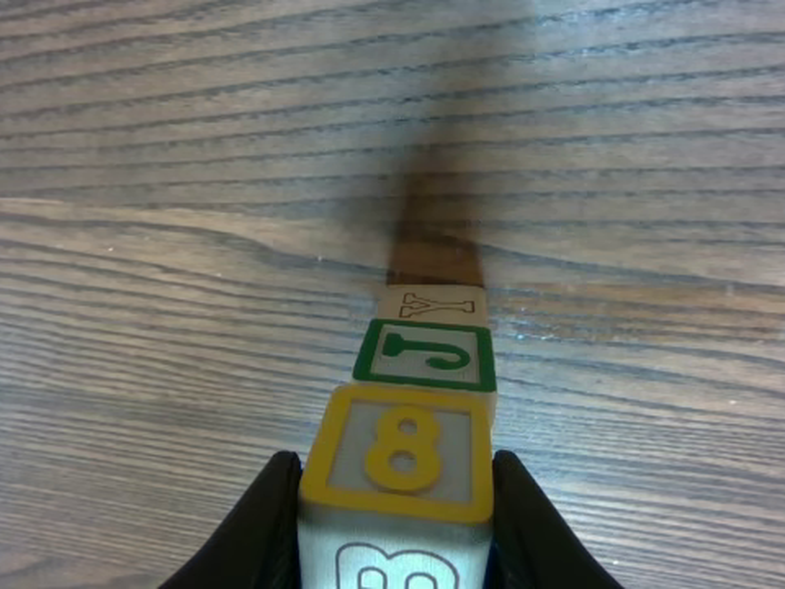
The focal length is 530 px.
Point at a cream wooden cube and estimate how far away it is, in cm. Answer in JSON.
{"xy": [398, 485], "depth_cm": 7.6}
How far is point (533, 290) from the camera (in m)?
0.156
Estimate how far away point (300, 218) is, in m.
0.160
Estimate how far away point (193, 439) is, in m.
0.198
